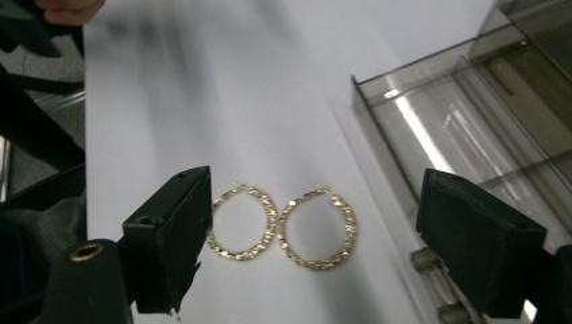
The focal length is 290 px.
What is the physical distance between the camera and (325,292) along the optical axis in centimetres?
15.1

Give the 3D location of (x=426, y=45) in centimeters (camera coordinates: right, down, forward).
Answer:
(9.8, -8.1, 20.3)

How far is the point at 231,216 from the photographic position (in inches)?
6.96

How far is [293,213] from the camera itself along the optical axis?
0.560 feet

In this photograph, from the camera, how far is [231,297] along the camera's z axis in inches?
6.23

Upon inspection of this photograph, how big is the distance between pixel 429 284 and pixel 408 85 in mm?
121

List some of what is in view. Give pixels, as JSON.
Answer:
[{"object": "hoops", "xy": [282, 227]}]

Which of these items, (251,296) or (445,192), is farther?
(251,296)

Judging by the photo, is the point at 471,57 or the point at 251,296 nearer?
the point at 251,296

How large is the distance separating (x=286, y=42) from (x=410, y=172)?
134 millimetres

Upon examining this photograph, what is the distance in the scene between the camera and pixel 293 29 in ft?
0.76

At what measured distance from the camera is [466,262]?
76mm

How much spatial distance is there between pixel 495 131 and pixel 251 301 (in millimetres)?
168

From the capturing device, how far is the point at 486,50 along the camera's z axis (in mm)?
176

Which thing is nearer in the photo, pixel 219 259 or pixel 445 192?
pixel 445 192

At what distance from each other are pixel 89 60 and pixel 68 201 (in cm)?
16.2

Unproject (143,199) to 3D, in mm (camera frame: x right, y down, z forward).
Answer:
(-93, 24, 193)

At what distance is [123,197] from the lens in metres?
0.20
